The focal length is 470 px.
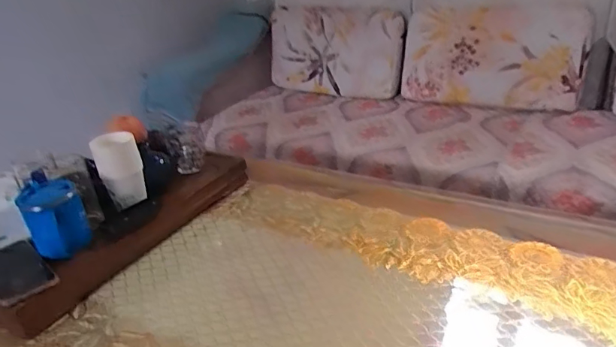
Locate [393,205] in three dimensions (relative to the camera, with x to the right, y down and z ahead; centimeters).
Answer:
(16.7, 6.3, 93.0)

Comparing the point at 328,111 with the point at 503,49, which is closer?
the point at 503,49

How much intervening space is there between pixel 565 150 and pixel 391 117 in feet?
1.84

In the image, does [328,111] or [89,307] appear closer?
[89,307]

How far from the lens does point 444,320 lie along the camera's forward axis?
2.127 ft

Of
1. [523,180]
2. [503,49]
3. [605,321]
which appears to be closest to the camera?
[605,321]

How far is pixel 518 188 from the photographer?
118.8cm

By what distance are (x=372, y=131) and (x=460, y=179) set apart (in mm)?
400

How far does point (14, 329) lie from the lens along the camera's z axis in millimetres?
697

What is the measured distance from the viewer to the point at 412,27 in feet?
5.29

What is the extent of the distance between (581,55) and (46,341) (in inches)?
59.70

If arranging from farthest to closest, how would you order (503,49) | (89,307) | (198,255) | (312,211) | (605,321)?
1. (503,49)
2. (312,211)
3. (198,255)
4. (89,307)
5. (605,321)

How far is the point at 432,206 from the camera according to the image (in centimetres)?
92.5

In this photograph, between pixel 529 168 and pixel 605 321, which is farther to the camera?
pixel 529 168

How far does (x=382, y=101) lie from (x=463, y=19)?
1.251 ft

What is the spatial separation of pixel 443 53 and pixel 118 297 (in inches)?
48.98

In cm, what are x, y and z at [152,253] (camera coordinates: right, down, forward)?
(-27.8, 14.3, 84.5)

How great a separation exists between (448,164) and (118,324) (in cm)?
94.1

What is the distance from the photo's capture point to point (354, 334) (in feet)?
2.07

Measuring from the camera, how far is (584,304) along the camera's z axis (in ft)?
2.17

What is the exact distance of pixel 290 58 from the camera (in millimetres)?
1921

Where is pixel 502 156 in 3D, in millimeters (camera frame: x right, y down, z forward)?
(528, -46, 1281)

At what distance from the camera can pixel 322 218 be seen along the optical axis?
91.0 cm
